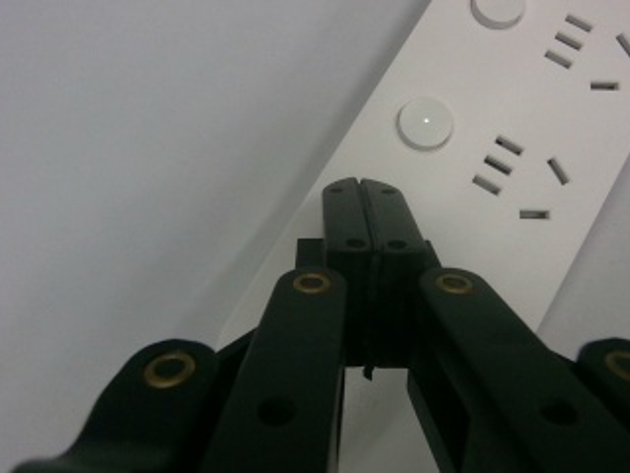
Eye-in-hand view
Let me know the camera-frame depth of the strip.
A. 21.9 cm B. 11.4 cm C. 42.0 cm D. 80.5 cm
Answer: B. 11.4 cm
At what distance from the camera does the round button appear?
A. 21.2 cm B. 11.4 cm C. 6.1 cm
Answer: B. 11.4 cm
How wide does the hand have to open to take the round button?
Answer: 1.5 cm.
